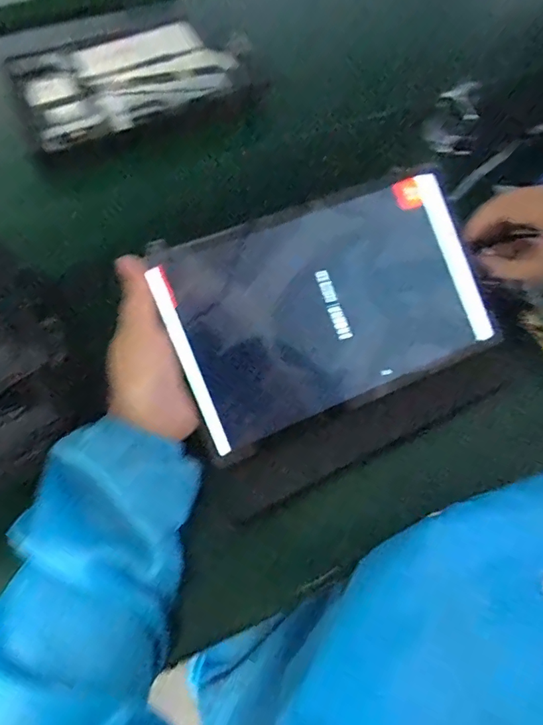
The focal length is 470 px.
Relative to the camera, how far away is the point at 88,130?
46.7 cm

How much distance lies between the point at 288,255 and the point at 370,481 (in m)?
0.180

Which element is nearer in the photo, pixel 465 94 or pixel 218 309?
pixel 218 309

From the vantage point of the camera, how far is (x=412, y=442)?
357 mm

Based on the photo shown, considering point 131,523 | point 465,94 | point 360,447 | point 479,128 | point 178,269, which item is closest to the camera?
point 131,523

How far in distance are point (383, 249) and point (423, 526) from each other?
195 mm

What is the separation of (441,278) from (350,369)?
100 millimetres

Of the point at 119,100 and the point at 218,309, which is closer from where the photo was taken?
the point at 218,309

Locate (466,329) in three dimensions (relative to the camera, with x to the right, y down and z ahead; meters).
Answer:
(0.150, -0.025, 0.361)

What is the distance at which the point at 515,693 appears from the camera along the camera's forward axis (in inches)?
7.40

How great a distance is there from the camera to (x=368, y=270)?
1.135 ft

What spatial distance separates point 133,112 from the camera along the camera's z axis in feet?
1.551

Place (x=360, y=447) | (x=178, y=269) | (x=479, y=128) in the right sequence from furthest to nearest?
(x=479, y=128) → (x=360, y=447) → (x=178, y=269)

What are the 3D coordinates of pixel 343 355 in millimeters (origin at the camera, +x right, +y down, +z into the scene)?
(53, -5, 343)

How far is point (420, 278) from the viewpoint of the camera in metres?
0.352

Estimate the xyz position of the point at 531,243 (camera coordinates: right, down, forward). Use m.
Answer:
(0.195, -0.089, 0.350)

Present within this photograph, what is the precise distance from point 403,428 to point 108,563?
220 mm

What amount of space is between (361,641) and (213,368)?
7.25 inches

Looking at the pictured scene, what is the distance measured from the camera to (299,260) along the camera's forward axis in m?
0.340

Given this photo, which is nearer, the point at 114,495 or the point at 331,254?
the point at 114,495

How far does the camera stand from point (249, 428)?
1.081ft

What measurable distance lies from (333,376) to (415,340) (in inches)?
2.72

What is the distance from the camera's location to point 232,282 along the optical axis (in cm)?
33.5
